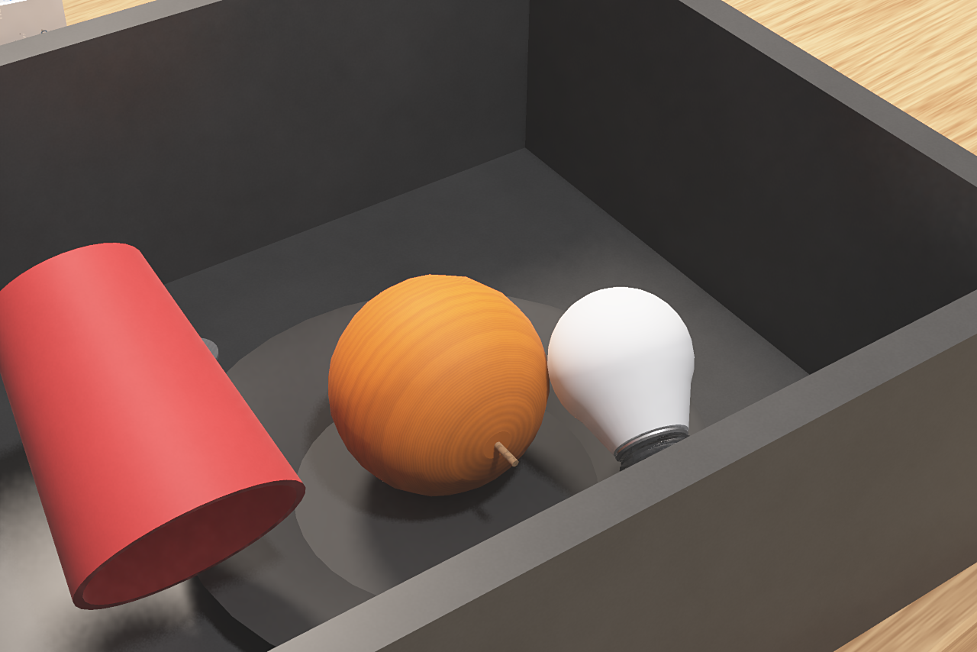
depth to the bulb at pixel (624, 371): 48.8 cm
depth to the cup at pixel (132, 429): 43.0 cm
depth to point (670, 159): 61.2 cm
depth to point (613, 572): 38.2 cm
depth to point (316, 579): 49.7 cm
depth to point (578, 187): 67.7 cm
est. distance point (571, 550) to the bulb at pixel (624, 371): 13.2 cm
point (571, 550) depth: 36.5 cm
